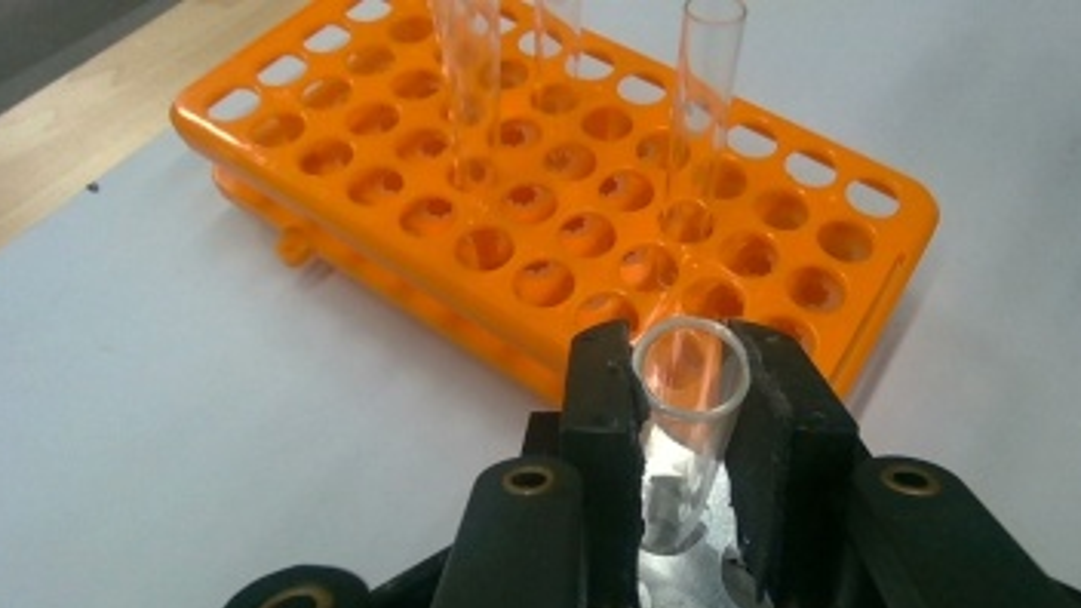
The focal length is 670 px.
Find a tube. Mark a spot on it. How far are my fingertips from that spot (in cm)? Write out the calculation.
Where the fingertips would meet: at (670, 380), depth ≈ 11.2 cm
Tube: at (714, 99), depth ≈ 17.1 cm
Forward = object depth - fingertip depth = 17.1 - 11.2 = 5.9 cm
Right of the fingertips ≈ 1.7 cm
Down from the fingertips ≈ -7.1 cm
Total distance = sqrt(forward^2 + right^2 + down^2) = sqrt(5.9^2 + 1.7^2 + (-7.1)^2) = 9.4 cm
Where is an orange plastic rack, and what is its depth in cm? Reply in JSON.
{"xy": [523, 265], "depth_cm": 19.9}
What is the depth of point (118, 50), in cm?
34.6
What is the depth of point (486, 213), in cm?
20.8
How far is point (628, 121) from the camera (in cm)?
23.0
